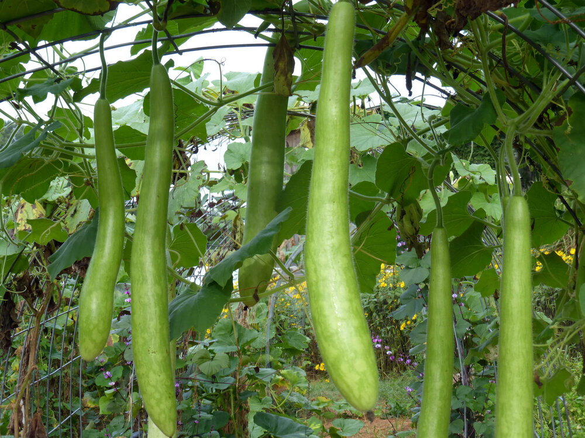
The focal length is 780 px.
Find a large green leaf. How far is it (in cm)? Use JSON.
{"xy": [247, 250], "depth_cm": 140.2}
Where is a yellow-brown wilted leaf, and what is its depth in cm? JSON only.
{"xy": [283, 67], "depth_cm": 144.1}
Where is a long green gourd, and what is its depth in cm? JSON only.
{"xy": [106, 232], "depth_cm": 119.1}
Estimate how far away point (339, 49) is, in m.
1.061
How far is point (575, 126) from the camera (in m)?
1.390
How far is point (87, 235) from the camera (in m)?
1.603
